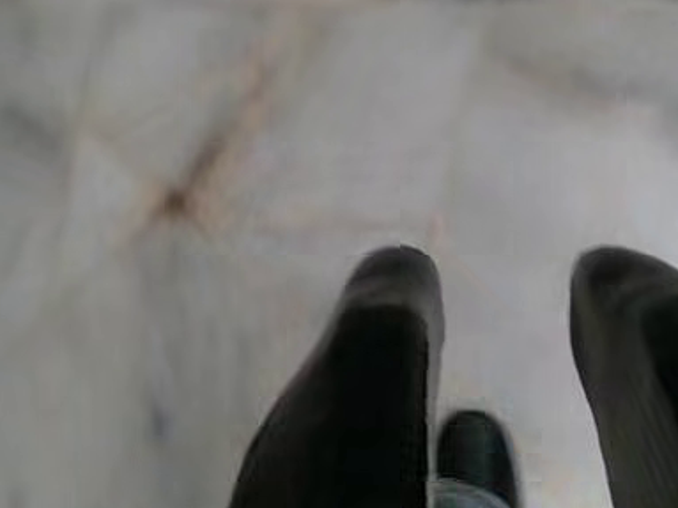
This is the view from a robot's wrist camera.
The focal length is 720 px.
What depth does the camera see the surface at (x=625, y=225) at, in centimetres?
I'd estimate 62.1 centimetres.

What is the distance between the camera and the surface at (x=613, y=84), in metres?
0.645 metres or so.

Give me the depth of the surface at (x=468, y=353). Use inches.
25.0 inches, roughly.

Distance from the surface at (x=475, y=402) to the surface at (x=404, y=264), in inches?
Approximately 22.1 inches.

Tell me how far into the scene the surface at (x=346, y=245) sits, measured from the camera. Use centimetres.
Looks like 67.8 centimetres.

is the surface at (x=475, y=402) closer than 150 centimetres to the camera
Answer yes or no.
Yes.

